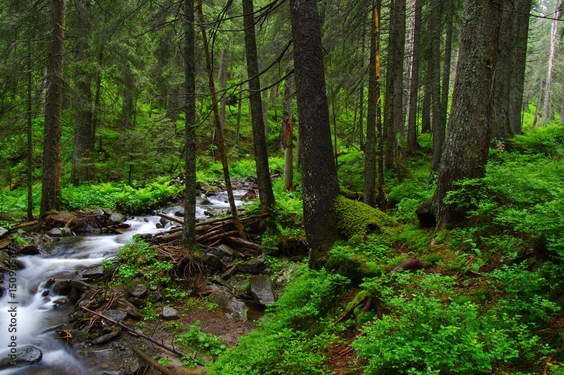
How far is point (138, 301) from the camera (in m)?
6.199
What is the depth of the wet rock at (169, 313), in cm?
596.5
